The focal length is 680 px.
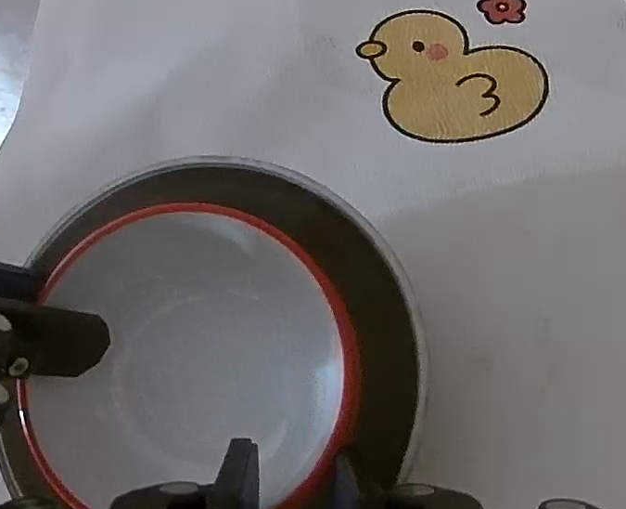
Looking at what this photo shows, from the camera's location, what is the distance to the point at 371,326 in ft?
0.556

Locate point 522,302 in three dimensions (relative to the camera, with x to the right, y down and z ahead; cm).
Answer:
(7.0, 1.5, 22.1)

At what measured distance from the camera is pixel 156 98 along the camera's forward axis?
0.265 metres

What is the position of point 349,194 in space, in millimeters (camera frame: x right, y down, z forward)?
(13, -21, 242)

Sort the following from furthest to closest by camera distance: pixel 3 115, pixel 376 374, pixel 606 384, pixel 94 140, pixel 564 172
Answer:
1. pixel 3 115
2. pixel 94 140
3. pixel 564 172
4. pixel 606 384
5. pixel 376 374

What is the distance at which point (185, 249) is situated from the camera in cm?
16.9

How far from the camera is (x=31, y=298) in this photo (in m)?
0.162

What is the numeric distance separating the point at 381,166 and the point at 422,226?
27mm

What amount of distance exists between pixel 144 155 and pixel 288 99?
5.9 centimetres

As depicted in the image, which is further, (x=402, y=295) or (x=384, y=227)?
(x=384, y=227)

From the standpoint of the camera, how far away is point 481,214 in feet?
0.765

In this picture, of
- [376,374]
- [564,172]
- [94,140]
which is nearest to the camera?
[376,374]

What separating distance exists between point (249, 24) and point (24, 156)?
0.107 metres

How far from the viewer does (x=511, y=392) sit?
213 millimetres

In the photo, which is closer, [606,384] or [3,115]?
[606,384]

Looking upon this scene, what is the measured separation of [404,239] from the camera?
9.20 inches

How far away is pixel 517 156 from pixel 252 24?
0.390 feet

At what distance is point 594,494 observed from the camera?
0.198 meters

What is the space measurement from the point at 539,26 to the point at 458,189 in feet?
0.266

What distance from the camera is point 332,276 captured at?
0.173 metres

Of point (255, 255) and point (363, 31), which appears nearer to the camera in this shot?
point (255, 255)

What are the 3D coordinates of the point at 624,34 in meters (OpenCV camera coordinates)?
(0.126, -0.090, 0.249)

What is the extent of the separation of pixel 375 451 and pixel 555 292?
101mm
